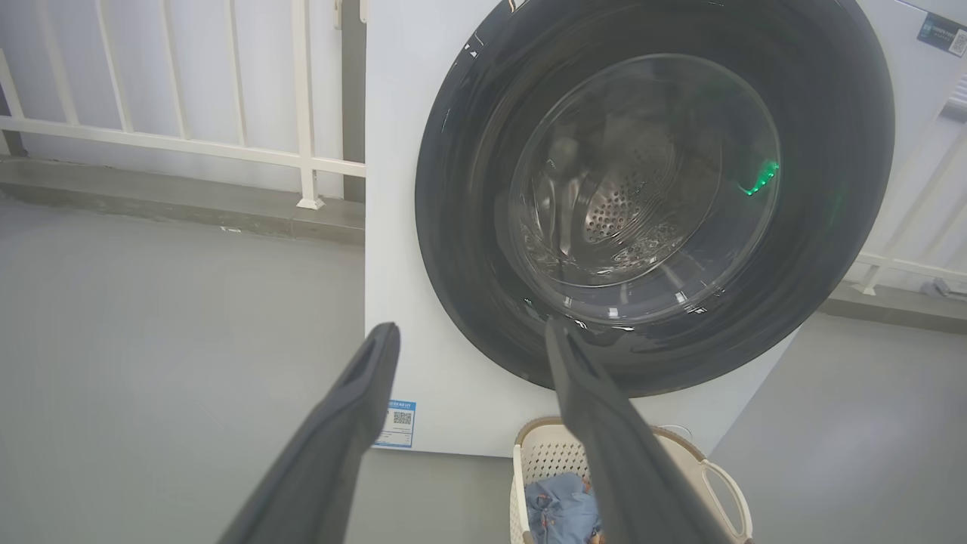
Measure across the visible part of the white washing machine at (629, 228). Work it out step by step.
Actual size ~ 53.7 cm
Edge pixels: (367, 228), (869, 228)
Size in the image = 869 - 367 = 502 px
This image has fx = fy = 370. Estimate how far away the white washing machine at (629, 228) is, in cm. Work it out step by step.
Distance from the camera = focal length * actual size / size in the image = 370 * 53.7 / 502 = 39.6 cm
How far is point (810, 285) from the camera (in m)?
0.414
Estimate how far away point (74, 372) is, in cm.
63.7
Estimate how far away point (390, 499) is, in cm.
55.1
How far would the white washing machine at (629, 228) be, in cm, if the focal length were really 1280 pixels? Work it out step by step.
Distance from the camera = focal length * actual size / size in the image = 1280 * 53.7 / 502 = 136.9 cm
